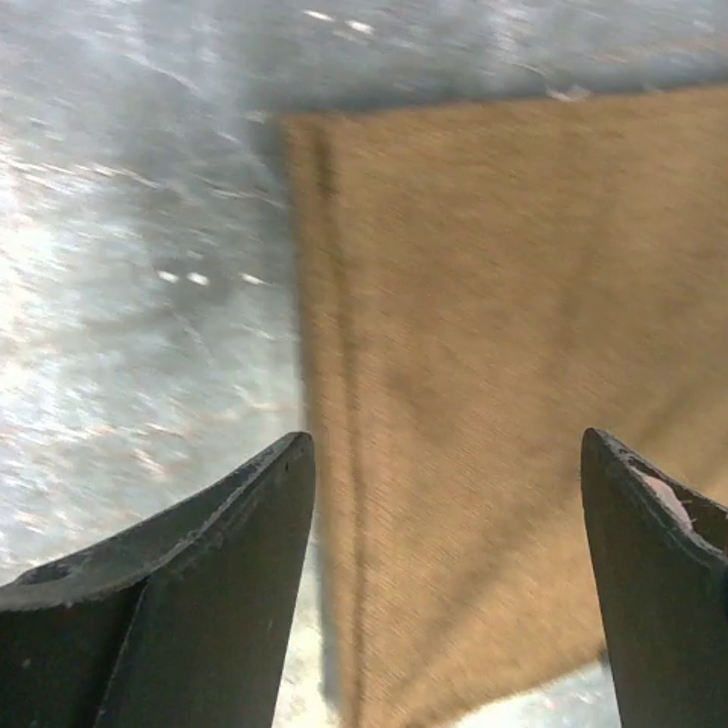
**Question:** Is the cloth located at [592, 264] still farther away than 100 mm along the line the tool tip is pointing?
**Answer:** no

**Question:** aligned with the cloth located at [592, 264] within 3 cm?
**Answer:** no

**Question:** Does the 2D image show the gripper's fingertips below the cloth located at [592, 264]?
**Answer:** yes

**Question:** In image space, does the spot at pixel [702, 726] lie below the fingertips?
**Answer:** yes

